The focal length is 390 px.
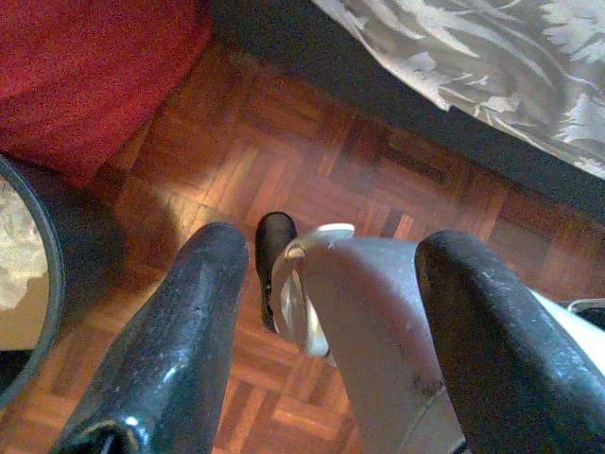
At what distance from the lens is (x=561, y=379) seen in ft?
0.183

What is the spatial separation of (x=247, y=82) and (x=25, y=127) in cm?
33.1

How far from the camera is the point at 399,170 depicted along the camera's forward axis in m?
0.680

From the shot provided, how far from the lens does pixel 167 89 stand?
59.1 centimetres

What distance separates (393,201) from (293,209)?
178 mm

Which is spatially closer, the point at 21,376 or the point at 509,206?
the point at 21,376

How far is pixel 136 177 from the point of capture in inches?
24.57

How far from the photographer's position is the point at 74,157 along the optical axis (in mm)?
525

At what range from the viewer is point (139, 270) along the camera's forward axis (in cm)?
63.1

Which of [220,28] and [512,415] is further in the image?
[220,28]

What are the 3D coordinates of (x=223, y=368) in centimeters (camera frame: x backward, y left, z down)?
(-7.3, 1.5, 2.7)

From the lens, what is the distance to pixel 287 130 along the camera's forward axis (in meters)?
0.653

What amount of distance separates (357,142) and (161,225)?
361 mm

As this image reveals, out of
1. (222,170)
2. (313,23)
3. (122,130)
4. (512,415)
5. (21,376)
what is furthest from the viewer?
(222,170)

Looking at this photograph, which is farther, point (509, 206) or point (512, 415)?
point (509, 206)

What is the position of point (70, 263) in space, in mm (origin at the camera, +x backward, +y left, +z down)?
(-393, 239, 38)

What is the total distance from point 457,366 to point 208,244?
0.060 metres

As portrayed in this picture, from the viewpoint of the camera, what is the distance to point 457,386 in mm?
81

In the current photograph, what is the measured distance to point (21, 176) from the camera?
1.215 feet

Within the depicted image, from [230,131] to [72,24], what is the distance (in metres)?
0.287

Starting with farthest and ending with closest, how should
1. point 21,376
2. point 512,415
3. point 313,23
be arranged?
point 313,23 → point 21,376 → point 512,415

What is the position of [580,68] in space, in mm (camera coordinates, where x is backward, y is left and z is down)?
(-361, -263, -149)

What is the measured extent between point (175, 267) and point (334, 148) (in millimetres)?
610
